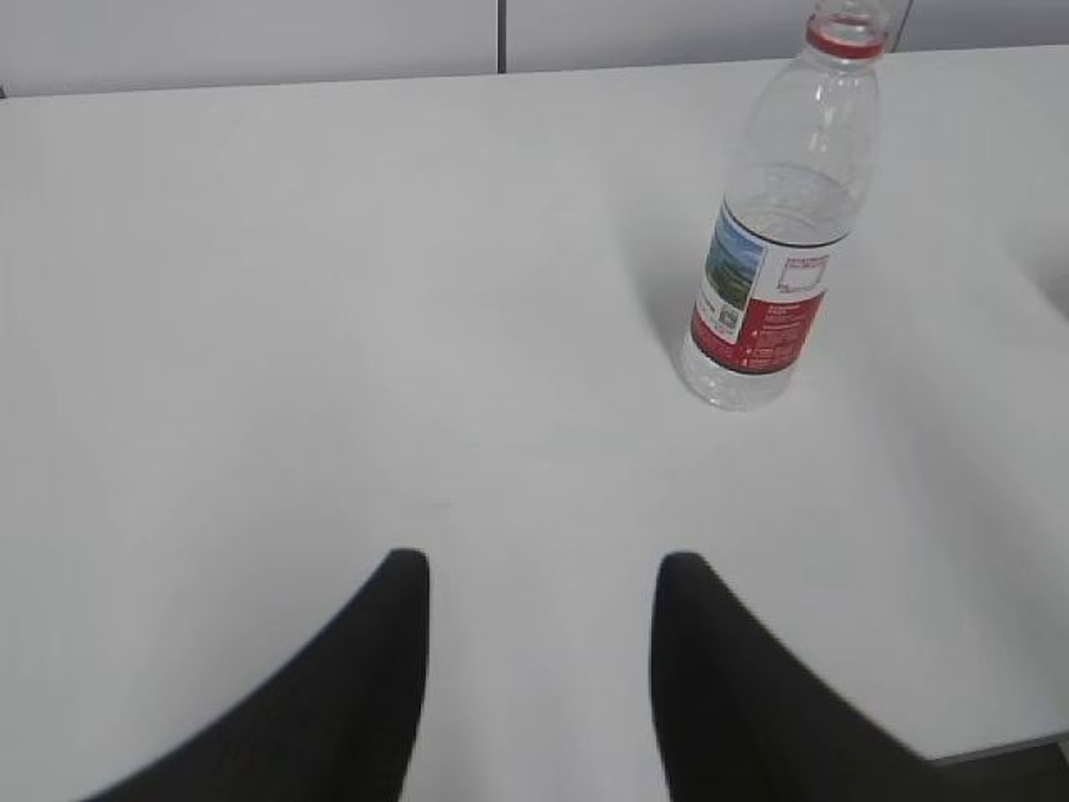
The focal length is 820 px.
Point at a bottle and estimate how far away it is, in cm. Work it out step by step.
Position in the image: (782, 236)
Edges: (726, 177), (854, 225)
Apparent size = √((854 - 726)² + (225 - 177)²) = 137 px
Real size ≈ 6.0 cm
Depth = focal length · real size / apparent size = 820 · 6.0 / 137 = 35.9 cm
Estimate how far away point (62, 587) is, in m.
0.371
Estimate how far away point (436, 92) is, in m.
0.676
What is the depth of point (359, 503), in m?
0.407
